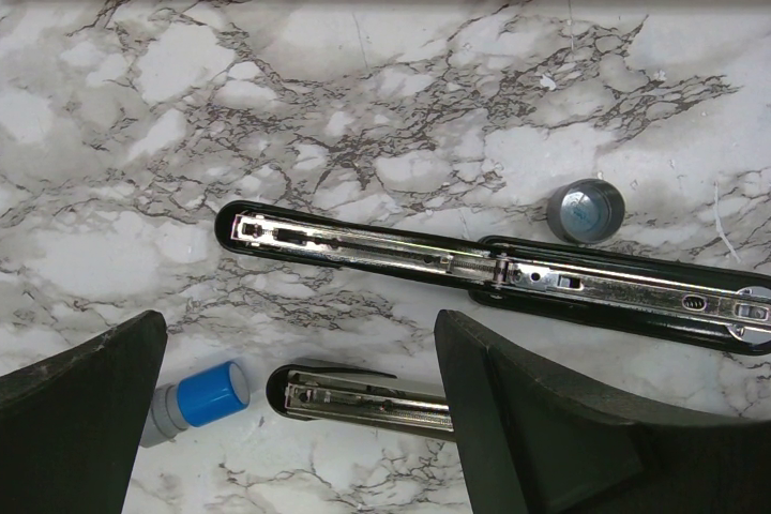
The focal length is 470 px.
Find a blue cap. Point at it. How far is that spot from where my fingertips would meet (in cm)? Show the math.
Where the fingertips would meet: pixel (301, 321), depth ≈ 14.9 cm
Blue cap: pixel (214, 393), depth ≈ 24.1 cm
Ahead = object depth - fingertip depth = 24.1 - 14.9 = 9.2 cm
Right of the fingertips ≈ -5.0 cm
Down from the fingertips ≈ 4.9 cm
Total distance = √(ahead² + right² + down²) = √(9.2² + (-5.0)² + 4.9²) = 11.6 cm
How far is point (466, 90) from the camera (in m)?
0.247
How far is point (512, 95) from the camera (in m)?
0.244
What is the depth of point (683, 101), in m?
0.235
